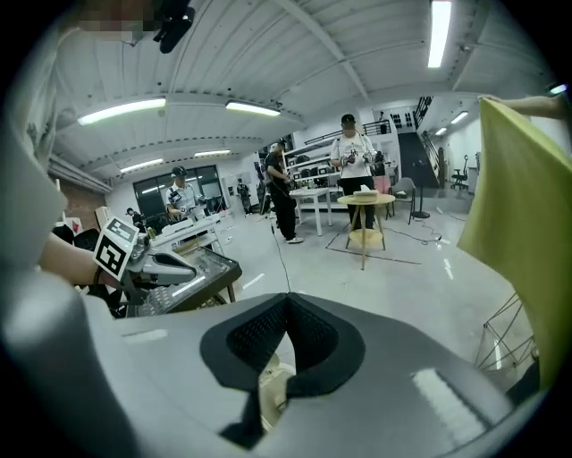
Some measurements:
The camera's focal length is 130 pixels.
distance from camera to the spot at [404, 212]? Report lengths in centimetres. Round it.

235

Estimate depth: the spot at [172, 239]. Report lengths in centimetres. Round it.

104

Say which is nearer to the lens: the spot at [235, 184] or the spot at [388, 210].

spot at [388, 210]

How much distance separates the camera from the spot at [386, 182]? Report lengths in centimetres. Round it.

242

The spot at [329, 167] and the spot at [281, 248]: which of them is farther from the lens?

spot at [329, 167]

